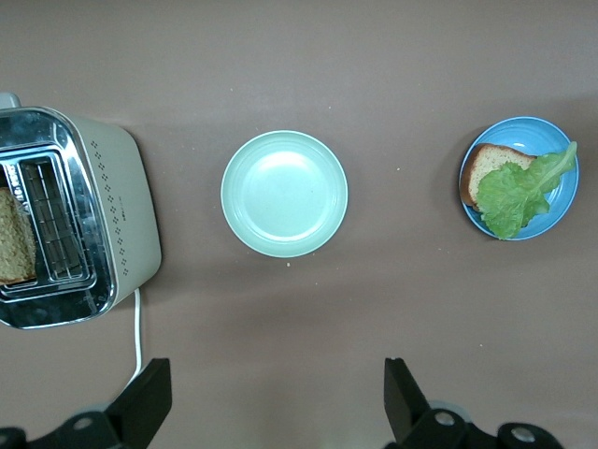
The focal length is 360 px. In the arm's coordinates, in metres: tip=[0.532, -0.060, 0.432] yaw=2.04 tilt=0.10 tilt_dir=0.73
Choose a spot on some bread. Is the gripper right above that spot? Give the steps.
Bread: pixel (17, 243)
Spot straight below the gripper: (289, 218)
Gap right in the image ≈ -0.308 m
Gap up in the image ≈ 0.005 m (measured in the arm's xy plane; from this camera angle, the point appears below the landing spot)
Image right, in the arm's axes = (cos(yaw), sin(yaw)) = (cos(2.04), sin(2.04)) = (-0.452, 0.892)
Image up, in the arm's axes = (-sin(yaw), cos(yaw)) = (-0.892, -0.452)
Move = gap right · image right + gap up · image up = -0.308 · (-0.452, 0.892) + 0.005 · (-0.892, -0.452) = (0.135, -0.277) m
New position = tip + move = (0.532, -0.060) + (0.135, -0.277) = (0.667, -0.337) m
Distance to move = √(0.135² + (-0.277)²) = 0.308 m
Lined up (within 0.02 m)? 0.308 ≥ 0.02, so no
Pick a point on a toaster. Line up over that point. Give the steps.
Toaster: pixel (73, 172)
Spot straight below the gripper: (289, 218)
Gap right in the image ≈ -0.234 m
Gap up in the image ≈ 0.084 m
Image right, in the arm's axes = (cos(yaw), sin(yaw)) = (cos(2.04), sin(2.04)) = (-0.452, 0.892)
Image up, in the arm's axes = (-sin(yaw), cos(yaw)) = (-0.892, -0.452)
Move = gap right · image right + gap up · image up = -0.234 · (-0.452, 0.892) + 0.084 · (-0.892, -0.452) = (0.031, -0.247) m
New position = tip + move = (0.532, -0.060) + (0.031, -0.247) = (0.563, -0.307) m
Distance to move = √(0.031² + (-0.247)²) = 0.249 m
Lined up before moving (within 0.02 m)? 0.249 ≥ 0.02, so no
